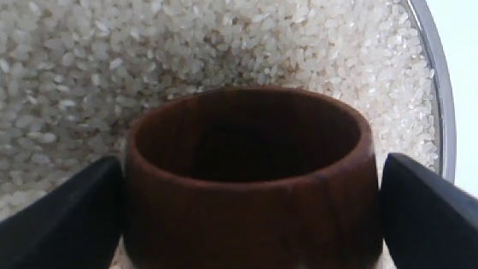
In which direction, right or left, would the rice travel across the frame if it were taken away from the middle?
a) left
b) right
a)
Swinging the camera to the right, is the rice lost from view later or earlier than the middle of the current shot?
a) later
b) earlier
b)
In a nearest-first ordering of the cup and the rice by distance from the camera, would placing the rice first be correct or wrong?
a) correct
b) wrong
b)
